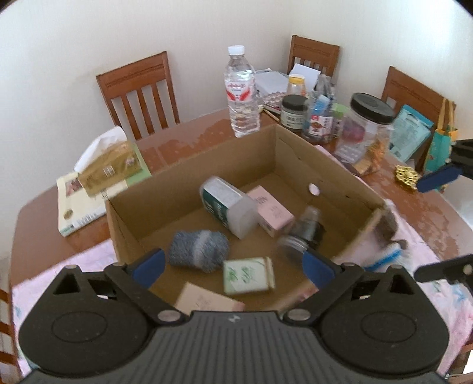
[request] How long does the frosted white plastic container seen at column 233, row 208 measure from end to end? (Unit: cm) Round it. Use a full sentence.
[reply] The real-world length of the frosted white plastic container seen at column 233, row 208 comes to approximately 10cm.
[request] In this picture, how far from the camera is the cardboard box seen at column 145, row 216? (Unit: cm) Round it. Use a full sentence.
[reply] From the lens, the cardboard box seen at column 145, row 216 is about 32cm away.
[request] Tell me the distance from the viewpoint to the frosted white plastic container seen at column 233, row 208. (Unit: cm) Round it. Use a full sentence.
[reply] The camera's distance to the frosted white plastic container seen at column 233, row 208 comes out to 29cm.
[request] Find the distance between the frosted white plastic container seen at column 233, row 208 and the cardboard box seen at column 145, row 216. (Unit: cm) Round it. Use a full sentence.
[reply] The estimated distance from the cardboard box seen at column 145, row 216 to the frosted white plastic container seen at column 233, row 208 is 14cm.
